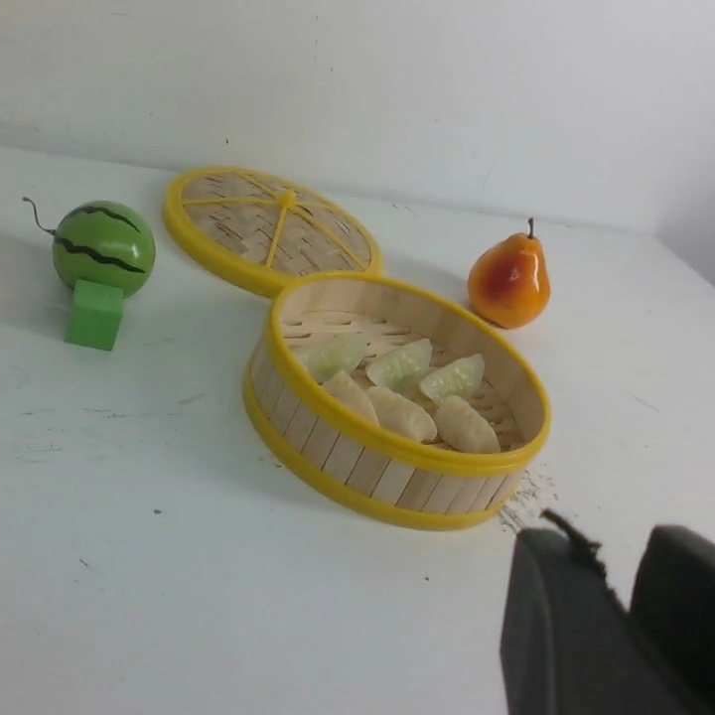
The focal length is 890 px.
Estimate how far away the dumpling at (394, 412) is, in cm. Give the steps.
Actual span ≈ 5.1 cm
Endpoints: (370, 400), (436, 434)
Span in pixels = √((436 − 370)² + (434 − 400)²) = 74 px
Depth = focal length × actual span / span in pixels = 890 × 5.1 / 74 = 61.3 cm
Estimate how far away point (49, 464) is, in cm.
55.2
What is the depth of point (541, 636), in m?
0.097
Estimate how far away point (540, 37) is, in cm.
99.1
